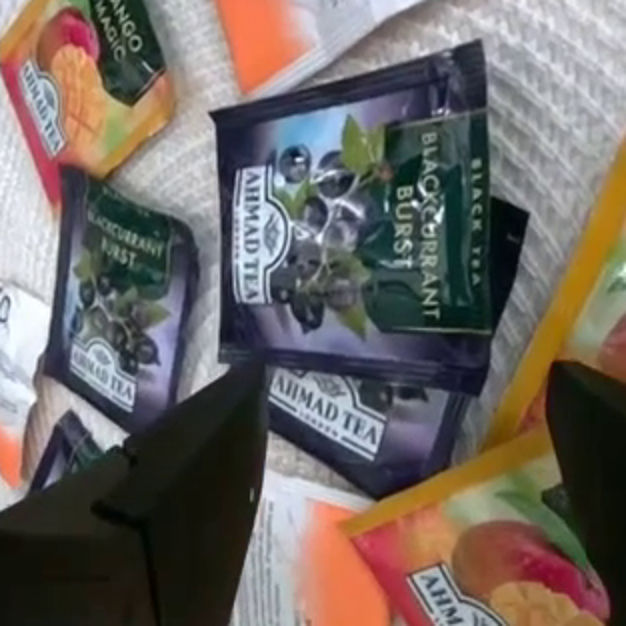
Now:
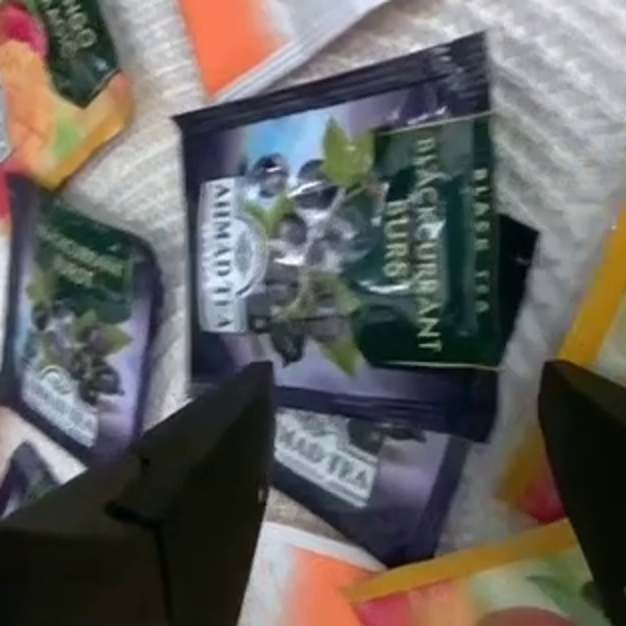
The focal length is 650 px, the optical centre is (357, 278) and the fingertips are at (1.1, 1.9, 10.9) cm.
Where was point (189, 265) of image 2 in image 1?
[221, 245]
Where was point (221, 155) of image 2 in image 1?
[252, 146]
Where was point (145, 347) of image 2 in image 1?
[181, 320]
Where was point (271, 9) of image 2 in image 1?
[298, 17]
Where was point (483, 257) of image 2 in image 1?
[477, 235]
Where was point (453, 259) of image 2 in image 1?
[451, 237]
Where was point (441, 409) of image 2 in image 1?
[441, 369]
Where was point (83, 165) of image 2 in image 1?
[129, 156]
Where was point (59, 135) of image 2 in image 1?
[108, 129]
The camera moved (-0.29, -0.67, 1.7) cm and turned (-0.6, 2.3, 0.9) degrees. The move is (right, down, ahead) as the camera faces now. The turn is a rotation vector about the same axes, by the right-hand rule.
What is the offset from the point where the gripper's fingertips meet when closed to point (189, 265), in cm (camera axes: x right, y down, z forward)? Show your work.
Match in image 1: (221, 245)
Lens distortion: small
With the camera's turn undone = (221, 245) rotated by (0.6, -2.3, -0.9) degrees = (193, 240)
Shift in y = 240 - 265 = -25 px
Pixels from centre = 240 - 278 = -38 px
Depth = (focal length * move down - pixels from centre * move ahead) / shift = (650 * (-0.67) - (-38) * 1.7) / (-25) = (-435.5 - (-64.6)) / (-25) = -370.9 / (-25) = 14.8 cm
Right of the camera = (x - centre x) * depth / focal length = (189 - 357) * 14.8 / 650 = -3.8 cm
Down from the camera = (y - centre y) * depth / focal length = (265 - 278) * 14.8 / 650 = -0.3 cm
Offset = (right, down, depth) - fingertips = (-3.8, -0.3, 14.8) - (1.1, 1.9, 10.9) = (-4.9, -2.2, 3.9) cm
Would closing now pinch that exact spot? no
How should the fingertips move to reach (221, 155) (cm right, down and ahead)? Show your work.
Match in image 1: (252, 146)
Lens distortion: small
With the camera's turn undone = (252, 146) rotated by (0.6, -2.3, -0.9) degrees = (223, 140)
Shift in y = 140 - 155 = -15 px
Pixels from centre = 140 - 278 = -138 px
Depth = (focal length * move down - pixels from centre * move ahead) / shift = (650 * (-0.67) - (-138) * 1.7) / (-15) = (-435.5 - (-234.6)) / (-15) = -200.9 / (-15) = 13.4 cm
Right of the camera = (x - centre x) * depth / focal length = (221 - 357) * 13.4 / 650 = -2.8 cm
Down from the camera = (y - centre y) * depth / focal length = (155 - 278) * 13.4 / 650 = -2.5 cm
Offset = (right, down, depth) - fingertips = (-2.8, -2.5, 13.4) - (1.1, 1.9, 10.9) = (-3.9, -4.4, 2.5) cm
Would closing now pinch that exact spot? no
